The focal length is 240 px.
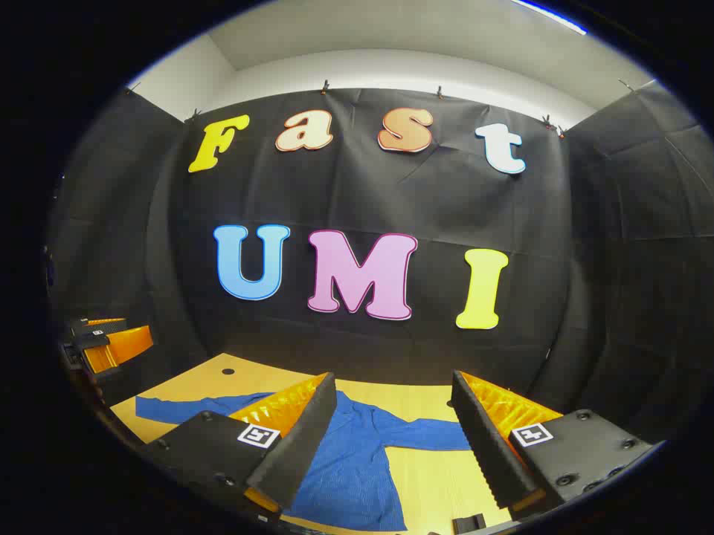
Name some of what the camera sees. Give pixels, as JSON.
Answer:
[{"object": "yellow wooden counter", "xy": [428, 475]}]

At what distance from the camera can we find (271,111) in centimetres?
77.6

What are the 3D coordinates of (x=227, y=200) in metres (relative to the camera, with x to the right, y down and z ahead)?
(-0.505, -0.290, 0.788)

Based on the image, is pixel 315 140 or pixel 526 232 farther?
pixel 315 140

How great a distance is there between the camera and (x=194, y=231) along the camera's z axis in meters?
0.81

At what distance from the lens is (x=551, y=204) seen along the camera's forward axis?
0.64 metres

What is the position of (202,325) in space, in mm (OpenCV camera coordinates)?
(-686, 272, 855)

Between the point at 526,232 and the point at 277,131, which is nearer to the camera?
the point at 526,232

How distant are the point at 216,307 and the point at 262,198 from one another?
0.51m

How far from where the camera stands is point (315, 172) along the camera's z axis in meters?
0.76

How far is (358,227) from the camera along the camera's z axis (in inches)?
29.30

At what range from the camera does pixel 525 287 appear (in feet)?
2.18

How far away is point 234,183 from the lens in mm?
783

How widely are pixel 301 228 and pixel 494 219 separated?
0.65 meters

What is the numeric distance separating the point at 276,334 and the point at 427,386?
583 millimetres

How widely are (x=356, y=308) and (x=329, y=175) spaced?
512 mm

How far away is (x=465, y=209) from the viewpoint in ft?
2.28
